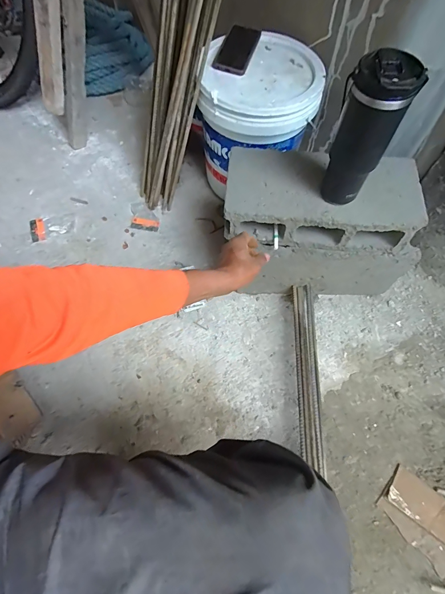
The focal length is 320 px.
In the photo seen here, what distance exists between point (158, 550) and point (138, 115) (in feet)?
4.25

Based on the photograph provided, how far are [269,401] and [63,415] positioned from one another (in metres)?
0.47

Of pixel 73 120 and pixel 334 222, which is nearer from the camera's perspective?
pixel 334 222

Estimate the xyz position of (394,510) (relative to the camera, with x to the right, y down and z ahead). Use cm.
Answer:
(36.4, 45.1, 67.1)

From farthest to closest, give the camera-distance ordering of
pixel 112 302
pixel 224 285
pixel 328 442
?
pixel 328 442 > pixel 224 285 > pixel 112 302

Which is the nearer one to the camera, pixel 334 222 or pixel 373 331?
pixel 334 222

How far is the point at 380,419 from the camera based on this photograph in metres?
0.74

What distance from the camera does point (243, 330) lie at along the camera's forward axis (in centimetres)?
82.7

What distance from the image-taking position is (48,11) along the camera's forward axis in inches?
28.84

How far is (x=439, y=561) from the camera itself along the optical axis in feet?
2.08

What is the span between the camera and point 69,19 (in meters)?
0.82

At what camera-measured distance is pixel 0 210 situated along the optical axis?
977 millimetres

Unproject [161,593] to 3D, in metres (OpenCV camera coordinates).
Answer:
(-0.045, 0.220, 0.235)

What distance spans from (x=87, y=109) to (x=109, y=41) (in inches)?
10.81

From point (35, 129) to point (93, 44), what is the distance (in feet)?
1.27

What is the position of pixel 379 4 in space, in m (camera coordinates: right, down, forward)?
(0.326, -0.607, 0.659)

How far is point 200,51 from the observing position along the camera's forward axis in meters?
0.68

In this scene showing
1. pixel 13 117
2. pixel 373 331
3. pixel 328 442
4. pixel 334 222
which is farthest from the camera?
pixel 13 117

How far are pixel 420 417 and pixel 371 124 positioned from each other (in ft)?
2.15

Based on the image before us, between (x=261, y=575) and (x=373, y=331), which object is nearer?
(x=261, y=575)

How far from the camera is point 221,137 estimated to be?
799mm

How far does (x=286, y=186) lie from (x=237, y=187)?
4.03 inches

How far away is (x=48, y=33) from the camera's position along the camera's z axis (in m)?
0.78
